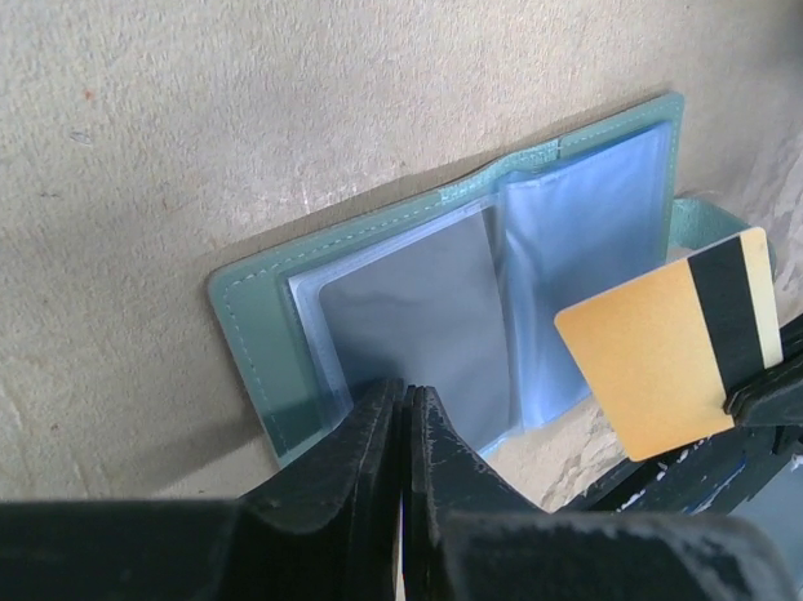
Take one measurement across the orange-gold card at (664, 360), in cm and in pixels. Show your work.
Actual size ≈ 5.4 cm
Edges: (592, 393), (775, 311)
Size in pixels = √((775 - 592)² + (393 - 311)²) = 201 px
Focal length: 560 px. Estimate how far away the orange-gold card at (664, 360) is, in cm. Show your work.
Depth = focal length · actual size / size in pixels = 560 · 5.4 / 201 = 15.0 cm
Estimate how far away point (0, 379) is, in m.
0.103
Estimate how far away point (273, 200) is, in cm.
12.0
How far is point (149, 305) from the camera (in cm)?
11.3
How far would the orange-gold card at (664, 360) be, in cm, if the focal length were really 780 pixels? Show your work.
Depth = focal length · actual size / size in pixels = 780 · 5.4 / 201 = 21.0 cm
